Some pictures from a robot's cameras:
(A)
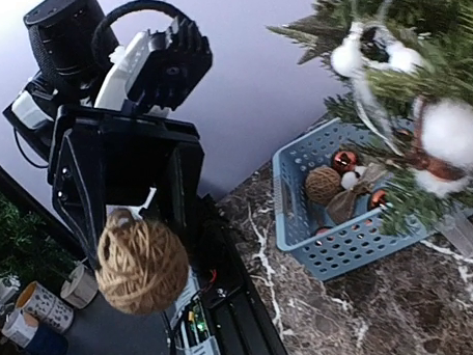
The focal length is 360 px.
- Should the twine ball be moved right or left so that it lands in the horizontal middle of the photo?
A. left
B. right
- B
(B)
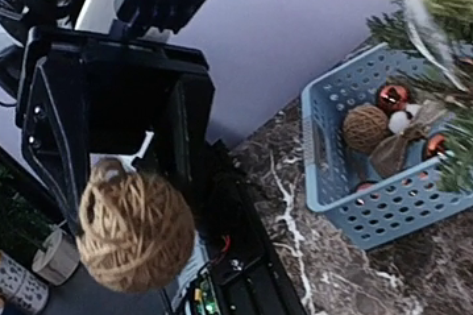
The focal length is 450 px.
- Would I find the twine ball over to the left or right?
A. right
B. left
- B
